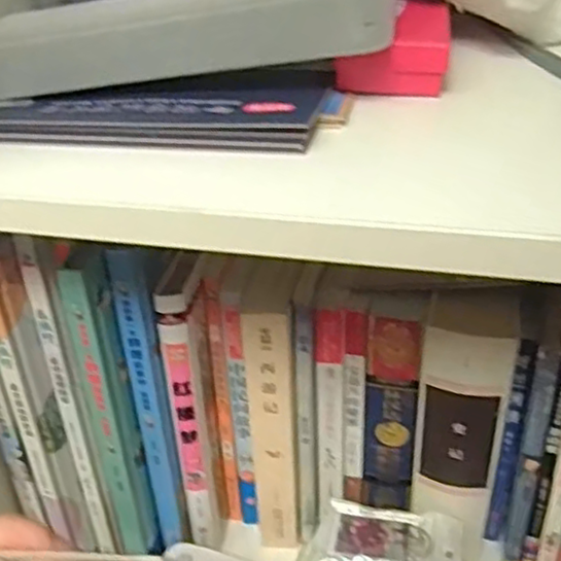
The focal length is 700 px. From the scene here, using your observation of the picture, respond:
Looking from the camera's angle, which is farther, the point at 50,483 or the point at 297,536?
the point at 297,536

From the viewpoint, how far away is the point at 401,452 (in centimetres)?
52.6

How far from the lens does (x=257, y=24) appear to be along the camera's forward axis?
309mm

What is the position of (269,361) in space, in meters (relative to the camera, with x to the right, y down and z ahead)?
(-0.008, 0.052, 0.457)

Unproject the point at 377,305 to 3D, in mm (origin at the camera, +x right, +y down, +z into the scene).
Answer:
(64, 16, 475)

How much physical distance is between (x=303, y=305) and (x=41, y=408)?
0.565 feet

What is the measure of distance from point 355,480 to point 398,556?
78 mm

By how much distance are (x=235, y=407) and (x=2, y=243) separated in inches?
8.50

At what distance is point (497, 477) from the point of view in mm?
520

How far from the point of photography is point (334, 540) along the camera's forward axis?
1.670ft

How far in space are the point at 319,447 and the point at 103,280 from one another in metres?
0.225

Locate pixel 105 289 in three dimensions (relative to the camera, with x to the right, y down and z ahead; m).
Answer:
(-0.100, 0.005, 0.397)

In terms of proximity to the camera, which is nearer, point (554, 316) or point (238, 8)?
point (238, 8)

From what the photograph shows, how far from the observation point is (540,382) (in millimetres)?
440

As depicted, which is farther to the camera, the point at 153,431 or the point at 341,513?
the point at 341,513

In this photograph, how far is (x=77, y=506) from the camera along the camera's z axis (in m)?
0.476

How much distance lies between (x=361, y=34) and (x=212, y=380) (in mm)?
278

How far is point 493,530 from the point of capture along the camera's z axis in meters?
0.558

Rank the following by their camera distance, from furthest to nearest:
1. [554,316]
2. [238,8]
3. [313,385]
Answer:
[313,385] > [554,316] > [238,8]

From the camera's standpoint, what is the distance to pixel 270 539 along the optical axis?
55.4cm

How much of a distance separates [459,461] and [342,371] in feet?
0.321

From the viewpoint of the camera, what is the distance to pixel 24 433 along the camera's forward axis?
0.416m

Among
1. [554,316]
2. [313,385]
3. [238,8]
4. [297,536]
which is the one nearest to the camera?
[238,8]
